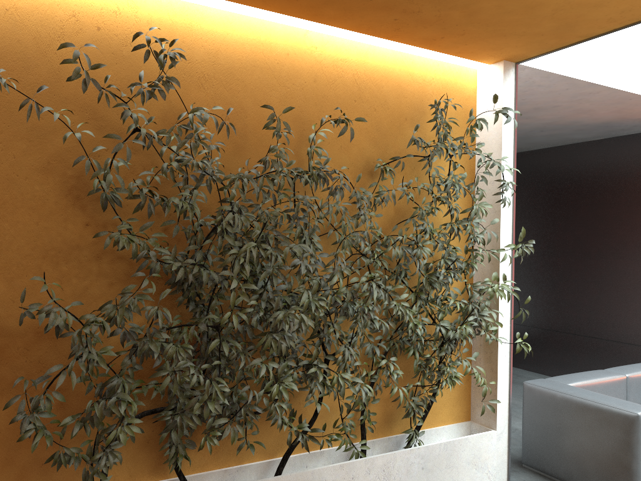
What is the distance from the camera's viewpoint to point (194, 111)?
2.83m

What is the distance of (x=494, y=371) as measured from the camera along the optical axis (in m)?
3.92

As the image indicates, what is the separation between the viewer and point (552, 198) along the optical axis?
7253 mm

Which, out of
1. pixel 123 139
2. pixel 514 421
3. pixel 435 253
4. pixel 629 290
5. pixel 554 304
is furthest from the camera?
pixel 554 304

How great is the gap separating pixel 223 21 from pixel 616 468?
3.69 meters

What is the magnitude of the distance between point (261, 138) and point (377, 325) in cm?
127

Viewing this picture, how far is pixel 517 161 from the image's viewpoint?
7764mm

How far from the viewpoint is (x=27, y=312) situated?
2258 mm

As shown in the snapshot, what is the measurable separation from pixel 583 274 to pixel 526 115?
2428 millimetres

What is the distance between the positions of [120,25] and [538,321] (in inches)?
252

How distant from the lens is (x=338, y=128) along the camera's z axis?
11.6 feet

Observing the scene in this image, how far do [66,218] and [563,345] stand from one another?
6.32 metres

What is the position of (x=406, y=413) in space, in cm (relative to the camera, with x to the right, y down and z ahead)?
(55, 110, 352)

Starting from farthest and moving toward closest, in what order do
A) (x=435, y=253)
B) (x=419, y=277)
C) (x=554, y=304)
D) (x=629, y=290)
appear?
(x=554, y=304)
(x=629, y=290)
(x=435, y=253)
(x=419, y=277)

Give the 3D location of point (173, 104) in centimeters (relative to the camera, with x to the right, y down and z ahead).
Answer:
(-79, -73, 300)

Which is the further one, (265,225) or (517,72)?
(517,72)

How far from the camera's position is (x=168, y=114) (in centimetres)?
299

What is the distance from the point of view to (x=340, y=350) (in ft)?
10.1

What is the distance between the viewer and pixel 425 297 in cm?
356

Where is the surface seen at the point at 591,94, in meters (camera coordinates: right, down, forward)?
(2.31, -1.24, 4.72)

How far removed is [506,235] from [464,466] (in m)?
1.60

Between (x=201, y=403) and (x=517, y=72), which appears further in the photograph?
(x=517, y=72)

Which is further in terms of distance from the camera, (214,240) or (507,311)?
(507,311)
